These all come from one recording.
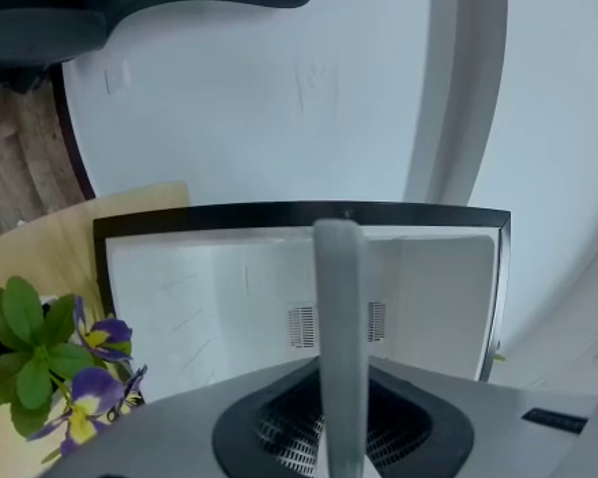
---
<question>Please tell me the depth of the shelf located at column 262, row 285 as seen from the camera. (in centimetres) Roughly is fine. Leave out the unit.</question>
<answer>38</answer>
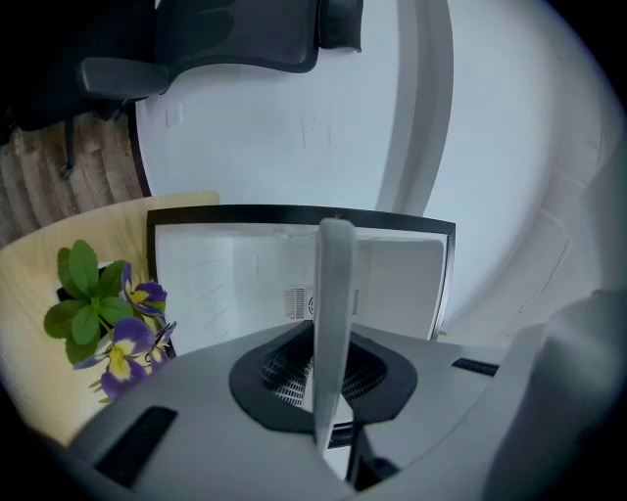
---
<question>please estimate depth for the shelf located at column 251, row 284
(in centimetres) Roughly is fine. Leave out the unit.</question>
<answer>36</answer>
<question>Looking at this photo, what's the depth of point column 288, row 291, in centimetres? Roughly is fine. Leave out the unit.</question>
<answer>37</answer>
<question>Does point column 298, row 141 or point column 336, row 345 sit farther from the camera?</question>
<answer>point column 298, row 141</answer>
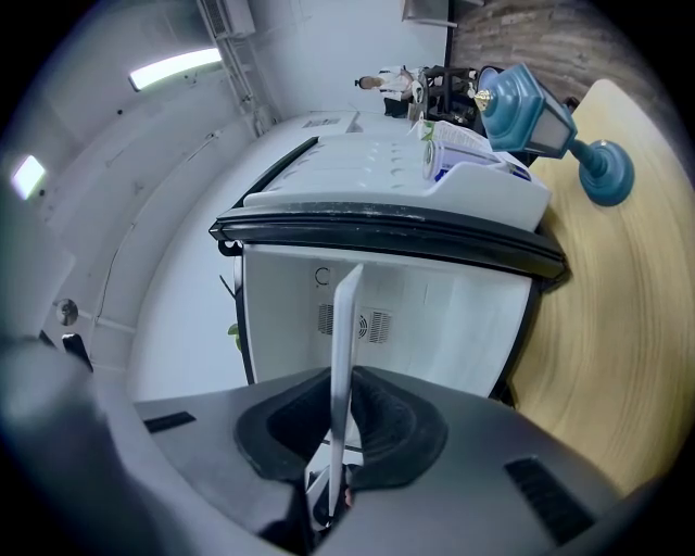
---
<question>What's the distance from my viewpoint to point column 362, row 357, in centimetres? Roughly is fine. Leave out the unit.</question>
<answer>44</answer>
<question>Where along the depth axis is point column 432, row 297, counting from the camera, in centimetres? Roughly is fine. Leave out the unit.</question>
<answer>38</answer>
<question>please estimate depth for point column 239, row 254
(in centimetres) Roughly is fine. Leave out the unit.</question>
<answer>23</answer>
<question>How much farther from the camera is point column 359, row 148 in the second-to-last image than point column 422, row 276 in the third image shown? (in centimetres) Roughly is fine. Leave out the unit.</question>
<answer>14</answer>
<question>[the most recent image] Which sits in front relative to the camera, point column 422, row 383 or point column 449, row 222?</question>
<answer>point column 422, row 383</answer>
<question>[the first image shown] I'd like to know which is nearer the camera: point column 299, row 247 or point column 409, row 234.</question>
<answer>point column 409, row 234</answer>
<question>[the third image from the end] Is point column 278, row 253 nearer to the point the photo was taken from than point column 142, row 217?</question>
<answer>No</answer>
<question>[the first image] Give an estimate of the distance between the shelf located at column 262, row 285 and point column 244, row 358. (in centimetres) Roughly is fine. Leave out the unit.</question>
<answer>17</answer>
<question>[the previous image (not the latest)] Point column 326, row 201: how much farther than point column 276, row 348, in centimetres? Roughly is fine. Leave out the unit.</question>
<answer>57</answer>
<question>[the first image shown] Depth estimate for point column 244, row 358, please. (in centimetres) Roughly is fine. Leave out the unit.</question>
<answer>38</answer>
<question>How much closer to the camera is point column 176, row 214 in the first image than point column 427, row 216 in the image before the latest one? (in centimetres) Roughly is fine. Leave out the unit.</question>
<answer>37</answer>
